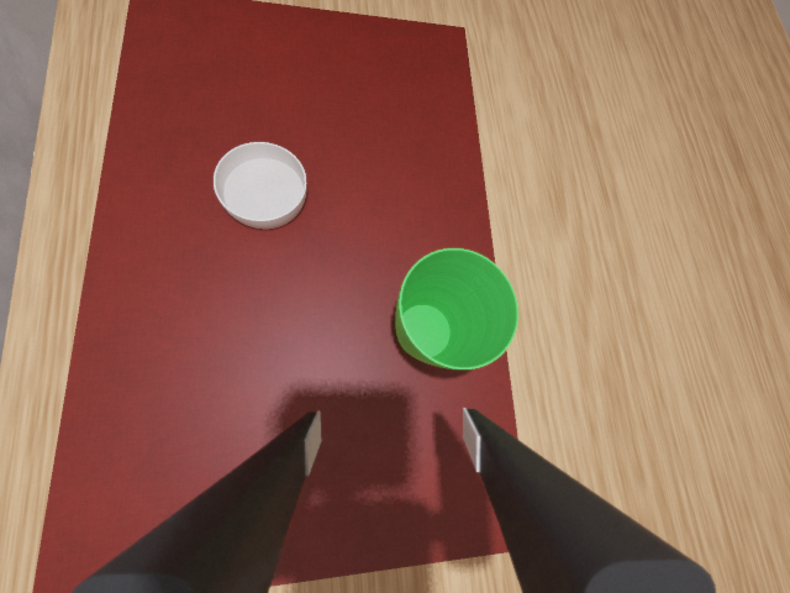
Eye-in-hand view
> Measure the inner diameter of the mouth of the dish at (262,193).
about 0.071 m
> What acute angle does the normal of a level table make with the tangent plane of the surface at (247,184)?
about 90°
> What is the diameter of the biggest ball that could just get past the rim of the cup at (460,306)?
about 0.076 m
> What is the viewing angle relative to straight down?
about 18°
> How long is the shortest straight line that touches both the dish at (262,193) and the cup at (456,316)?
about 0.119 m
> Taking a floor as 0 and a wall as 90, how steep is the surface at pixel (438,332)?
about 0°
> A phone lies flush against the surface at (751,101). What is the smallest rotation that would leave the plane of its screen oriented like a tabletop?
about 0°
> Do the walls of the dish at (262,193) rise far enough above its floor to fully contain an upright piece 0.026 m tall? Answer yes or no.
no
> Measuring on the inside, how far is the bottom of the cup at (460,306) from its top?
about 0.092 m
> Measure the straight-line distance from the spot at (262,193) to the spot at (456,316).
about 0.200 m
